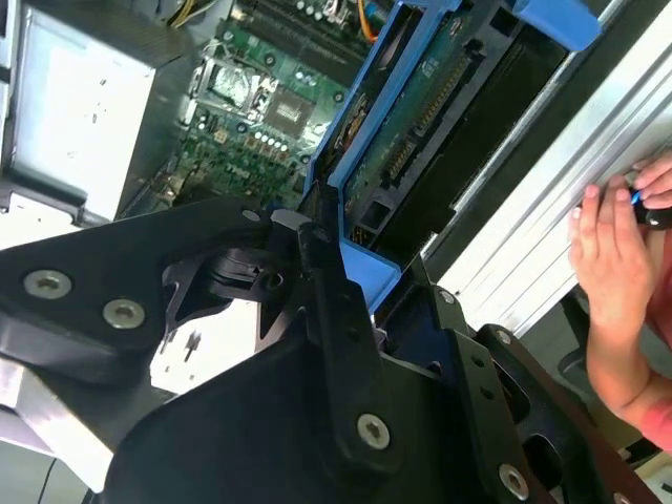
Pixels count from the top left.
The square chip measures 0.040 m across.
